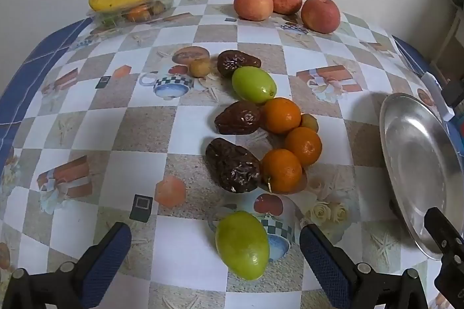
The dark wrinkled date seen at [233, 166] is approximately 3.6 cm in width.
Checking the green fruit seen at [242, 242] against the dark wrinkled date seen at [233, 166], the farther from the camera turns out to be the dark wrinkled date.
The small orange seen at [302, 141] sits 16.3 cm from the camera.
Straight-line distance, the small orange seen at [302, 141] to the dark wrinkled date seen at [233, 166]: 6.6 cm.
